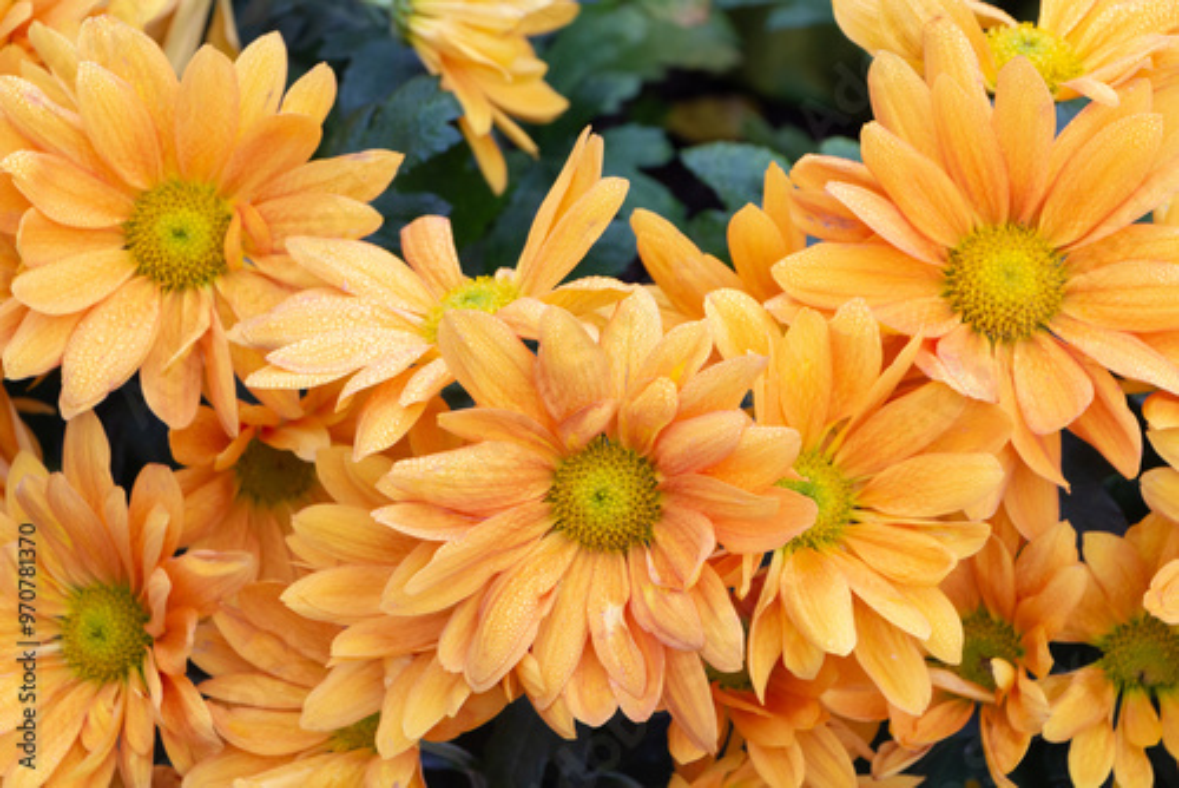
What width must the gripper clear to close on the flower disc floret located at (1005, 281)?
Approximately 1.7 centimetres.

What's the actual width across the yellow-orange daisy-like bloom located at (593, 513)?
Approximately 5.8 centimetres.

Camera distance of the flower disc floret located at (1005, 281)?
Approximately 27.6 centimetres.

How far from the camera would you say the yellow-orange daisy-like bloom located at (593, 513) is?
Approximately 26.2 centimetres.

